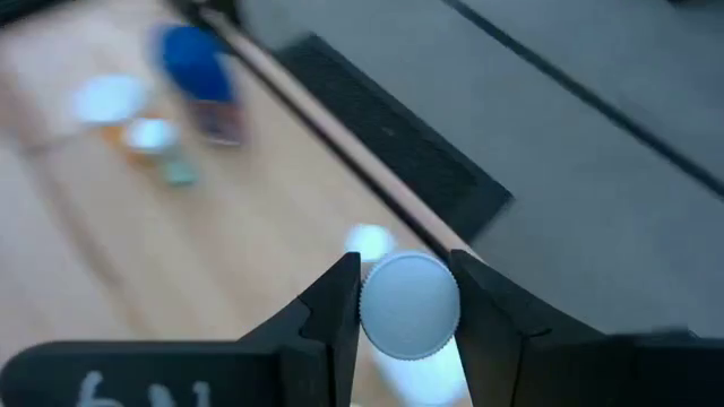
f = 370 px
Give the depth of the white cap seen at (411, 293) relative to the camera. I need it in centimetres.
About 9.0 centimeters.

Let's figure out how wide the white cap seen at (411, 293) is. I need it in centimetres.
About 2.4 centimeters.

